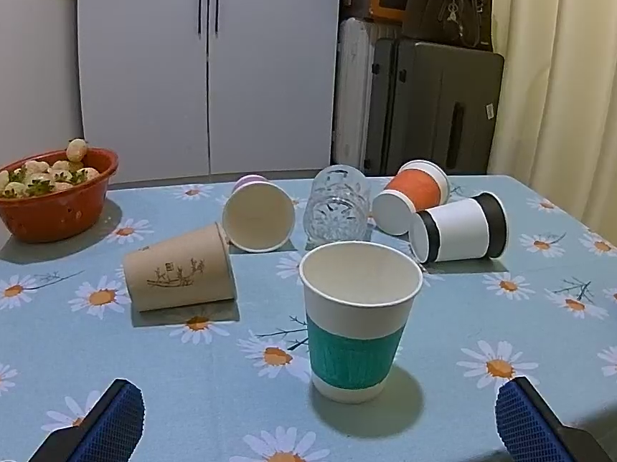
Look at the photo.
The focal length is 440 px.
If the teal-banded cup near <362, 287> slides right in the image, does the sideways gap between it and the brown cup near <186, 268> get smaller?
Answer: no
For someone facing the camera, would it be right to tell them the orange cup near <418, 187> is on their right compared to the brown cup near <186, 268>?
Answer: no
